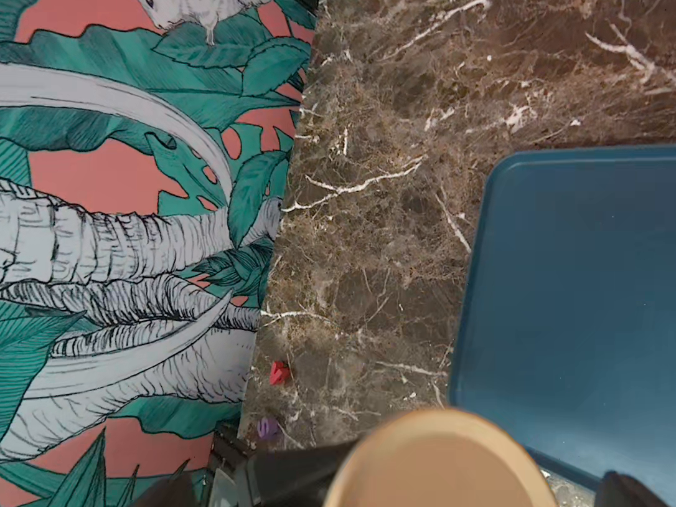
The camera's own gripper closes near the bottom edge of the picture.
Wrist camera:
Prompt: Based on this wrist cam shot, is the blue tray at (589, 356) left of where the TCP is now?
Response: No.

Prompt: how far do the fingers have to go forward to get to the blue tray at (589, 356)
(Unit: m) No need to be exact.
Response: Roughly 0.23 m ahead of the tips.

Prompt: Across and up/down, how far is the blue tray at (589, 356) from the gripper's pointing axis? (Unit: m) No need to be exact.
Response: Go 0.17 m right and 0.15 m down.

